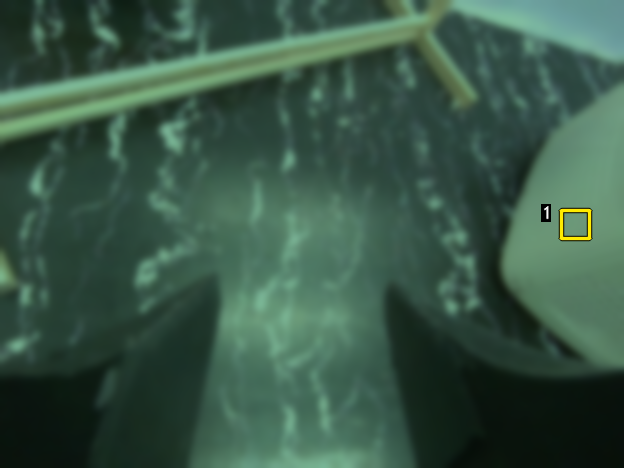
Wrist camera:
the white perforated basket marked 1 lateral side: Right
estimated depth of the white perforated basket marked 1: 378 millimetres
